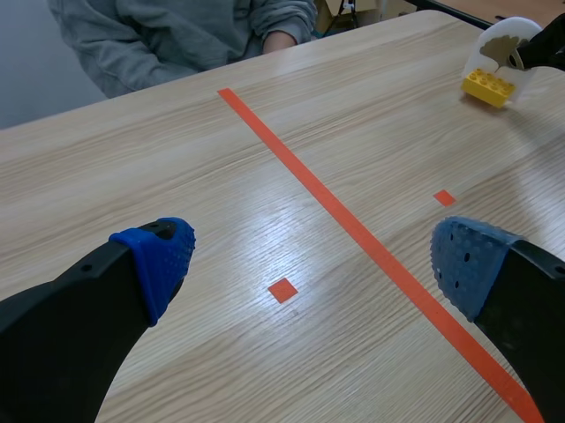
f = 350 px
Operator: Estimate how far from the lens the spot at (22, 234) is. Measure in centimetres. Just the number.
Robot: 34.8
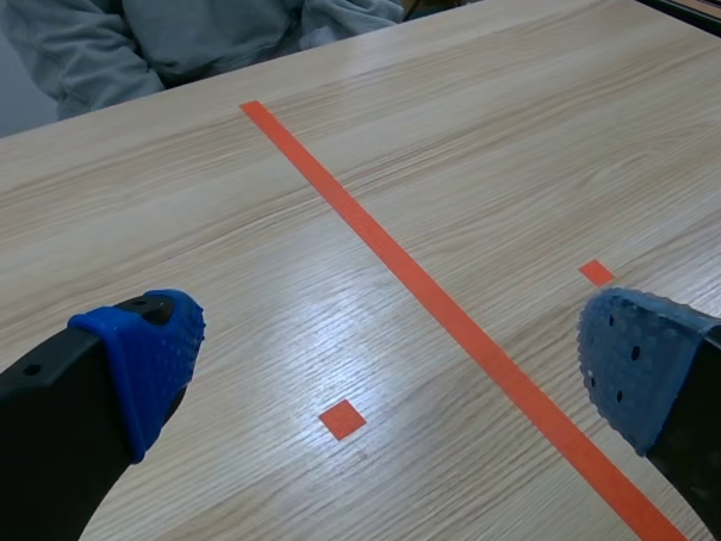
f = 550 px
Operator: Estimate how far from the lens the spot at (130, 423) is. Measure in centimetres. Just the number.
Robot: 9.4
